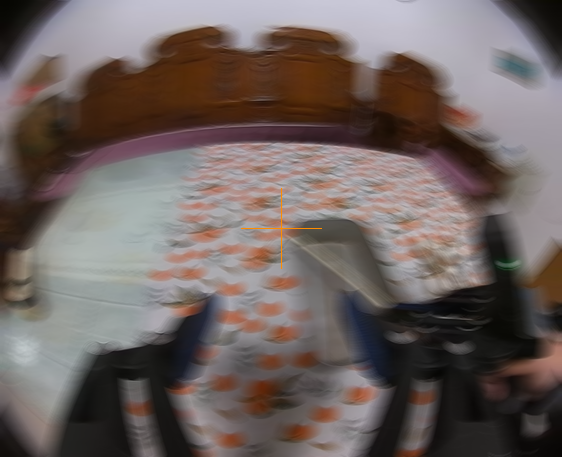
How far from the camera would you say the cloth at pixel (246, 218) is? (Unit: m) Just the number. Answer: 0.396
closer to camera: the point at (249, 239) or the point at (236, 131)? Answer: point at (249, 239)
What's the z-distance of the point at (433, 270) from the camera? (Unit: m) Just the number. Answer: 0.331
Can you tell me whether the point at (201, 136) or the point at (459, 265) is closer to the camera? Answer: point at (459, 265)
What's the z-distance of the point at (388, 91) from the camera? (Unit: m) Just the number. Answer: 1.053
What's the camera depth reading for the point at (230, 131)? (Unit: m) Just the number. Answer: 1.012
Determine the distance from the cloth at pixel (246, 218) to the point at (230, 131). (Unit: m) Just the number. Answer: 0.834
